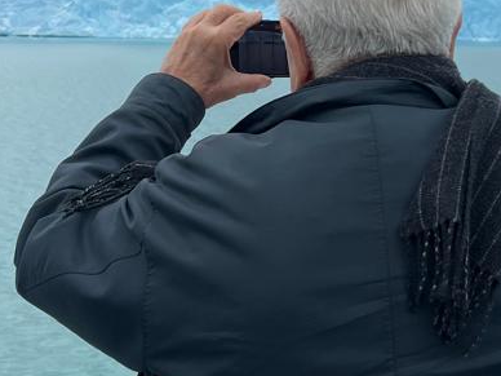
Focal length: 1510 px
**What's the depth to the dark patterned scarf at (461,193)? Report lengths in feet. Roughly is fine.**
That's 5 feet.

